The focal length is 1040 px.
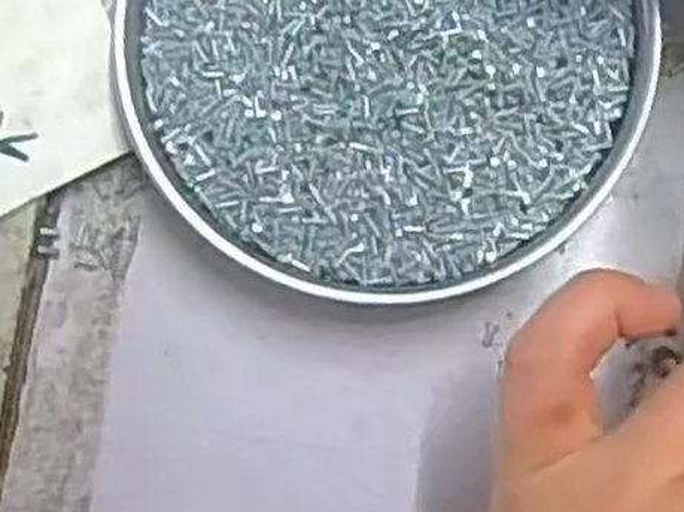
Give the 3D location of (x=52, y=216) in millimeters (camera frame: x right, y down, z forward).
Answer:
(-79, -12, 292)

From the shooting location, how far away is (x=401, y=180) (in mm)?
275

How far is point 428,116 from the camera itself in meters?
0.277

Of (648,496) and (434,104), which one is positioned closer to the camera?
(648,496)

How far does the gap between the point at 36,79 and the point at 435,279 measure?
0.120 meters

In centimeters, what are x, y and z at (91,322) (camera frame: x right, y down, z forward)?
(-6.7, 1.7, 29.0)

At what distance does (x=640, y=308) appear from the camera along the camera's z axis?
0.209m

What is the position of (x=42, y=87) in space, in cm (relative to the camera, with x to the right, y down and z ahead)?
(-8.0, -4.6, 28.2)

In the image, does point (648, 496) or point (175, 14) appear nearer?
point (648, 496)

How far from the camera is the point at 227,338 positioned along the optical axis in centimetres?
28.4

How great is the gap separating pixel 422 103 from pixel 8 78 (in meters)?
0.111

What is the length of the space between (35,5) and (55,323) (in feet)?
0.283

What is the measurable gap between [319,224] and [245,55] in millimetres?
50

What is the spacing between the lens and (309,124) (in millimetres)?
275

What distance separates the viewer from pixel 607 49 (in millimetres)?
265

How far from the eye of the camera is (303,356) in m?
0.283

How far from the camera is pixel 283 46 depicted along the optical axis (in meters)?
0.278

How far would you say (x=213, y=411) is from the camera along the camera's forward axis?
0.935 ft

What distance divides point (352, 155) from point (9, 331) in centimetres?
10.2

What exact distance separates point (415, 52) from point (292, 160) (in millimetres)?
44
